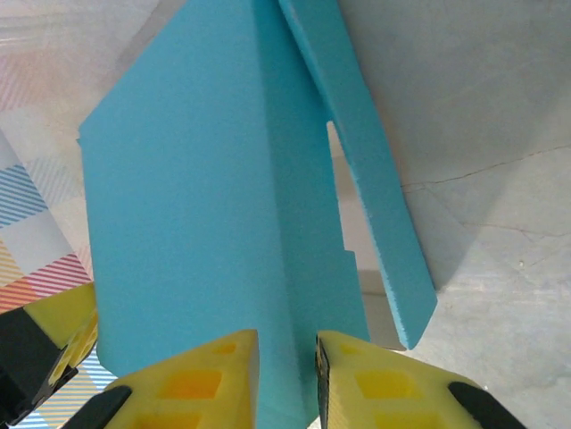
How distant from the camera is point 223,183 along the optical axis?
0.362 ft

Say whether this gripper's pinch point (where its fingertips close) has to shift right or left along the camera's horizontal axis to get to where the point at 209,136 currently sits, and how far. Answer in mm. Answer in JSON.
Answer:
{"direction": "left", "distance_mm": 25}

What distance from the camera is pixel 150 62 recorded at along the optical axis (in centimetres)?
14.1

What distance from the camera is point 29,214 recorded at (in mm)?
601

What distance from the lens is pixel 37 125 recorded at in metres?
0.39

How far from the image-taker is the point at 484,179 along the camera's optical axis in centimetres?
10.6

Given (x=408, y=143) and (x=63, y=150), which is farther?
(x=63, y=150)

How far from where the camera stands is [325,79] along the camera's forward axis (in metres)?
0.10

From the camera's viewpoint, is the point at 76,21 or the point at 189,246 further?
the point at 76,21

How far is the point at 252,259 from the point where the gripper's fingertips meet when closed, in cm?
2.6

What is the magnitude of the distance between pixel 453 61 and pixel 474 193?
0.04 meters

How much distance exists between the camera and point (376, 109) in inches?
4.67

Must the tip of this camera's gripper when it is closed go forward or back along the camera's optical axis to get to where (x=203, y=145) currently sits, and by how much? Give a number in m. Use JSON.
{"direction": "forward", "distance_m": 0.024}

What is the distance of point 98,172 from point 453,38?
0.615 ft

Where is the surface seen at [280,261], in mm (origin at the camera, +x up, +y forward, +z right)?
(-12, 94, 0)

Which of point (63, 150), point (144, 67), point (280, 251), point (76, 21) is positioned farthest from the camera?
point (63, 150)

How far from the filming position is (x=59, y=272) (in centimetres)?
62.5

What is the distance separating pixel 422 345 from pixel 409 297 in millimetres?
48

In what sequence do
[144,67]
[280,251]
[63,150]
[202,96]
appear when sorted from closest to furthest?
[280,251], [202,96], [144,67], [63,150]

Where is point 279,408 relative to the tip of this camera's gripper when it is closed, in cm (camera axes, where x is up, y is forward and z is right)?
(-1.8, 0.2, -0.2)

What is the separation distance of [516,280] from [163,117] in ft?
0.45

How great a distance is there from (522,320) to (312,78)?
106 mm

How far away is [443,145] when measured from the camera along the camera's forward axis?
0.358 ft

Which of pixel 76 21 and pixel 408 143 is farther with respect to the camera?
pixel 76 21

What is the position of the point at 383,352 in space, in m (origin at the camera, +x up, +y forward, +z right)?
(-0.030, 0.076, 0.022)

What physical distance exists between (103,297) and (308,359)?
6.68 inches

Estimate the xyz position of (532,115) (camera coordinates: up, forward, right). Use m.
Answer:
(0.026, 0.091, 0.066)
